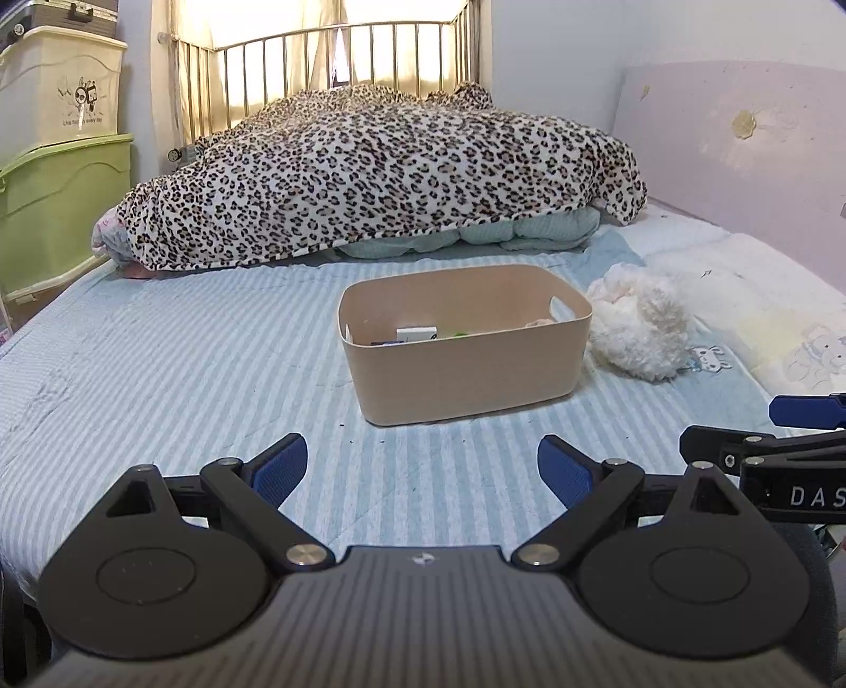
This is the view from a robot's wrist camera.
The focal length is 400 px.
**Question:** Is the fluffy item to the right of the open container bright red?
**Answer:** No, it's white or cream

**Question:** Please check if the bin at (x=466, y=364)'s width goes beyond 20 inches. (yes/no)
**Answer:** no

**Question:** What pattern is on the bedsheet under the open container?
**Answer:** Light blue and white stripes

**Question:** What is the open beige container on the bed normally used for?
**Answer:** Storing small items

